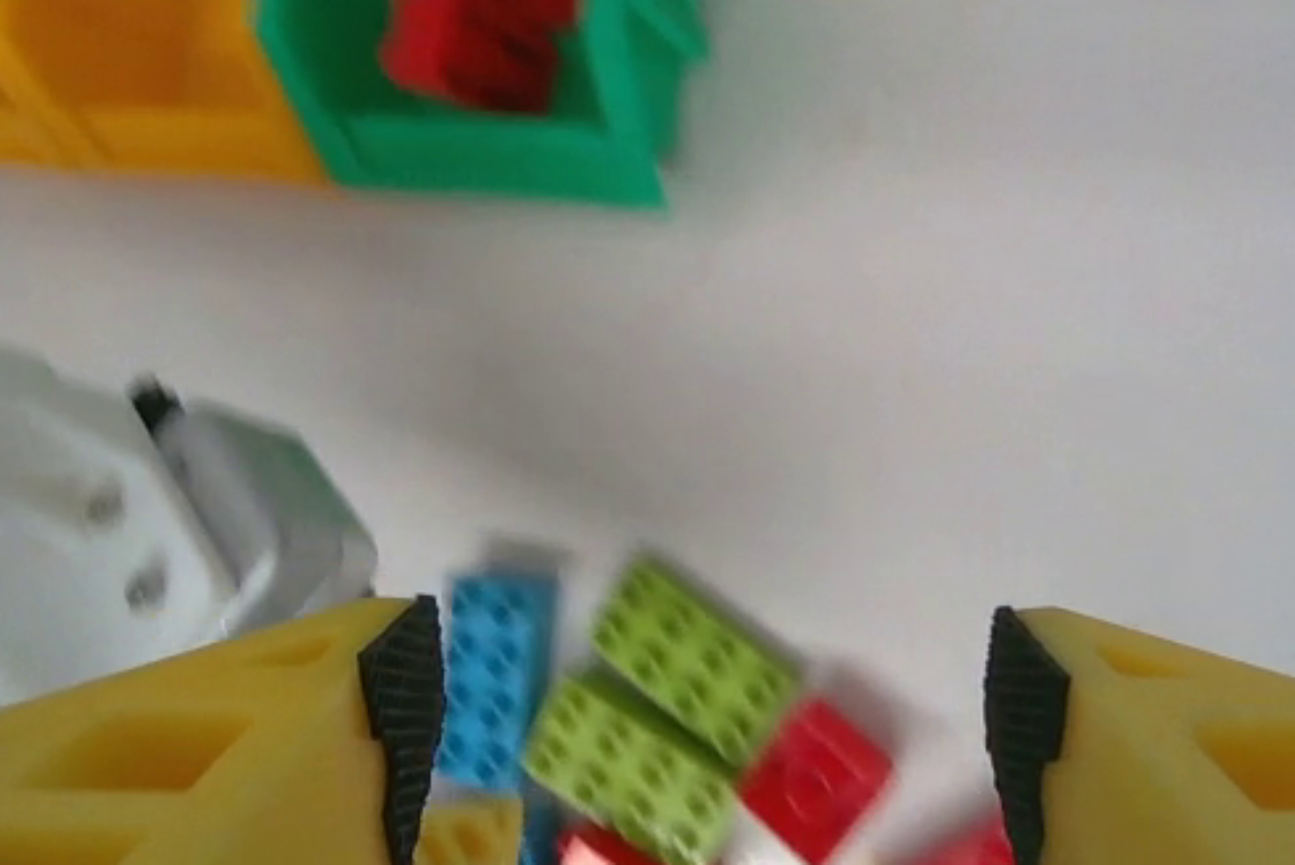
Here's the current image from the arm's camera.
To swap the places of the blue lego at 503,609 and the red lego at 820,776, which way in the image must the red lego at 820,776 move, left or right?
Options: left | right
left
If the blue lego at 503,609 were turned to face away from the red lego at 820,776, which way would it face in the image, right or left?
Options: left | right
left
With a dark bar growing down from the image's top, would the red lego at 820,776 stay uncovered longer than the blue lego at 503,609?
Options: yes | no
yes
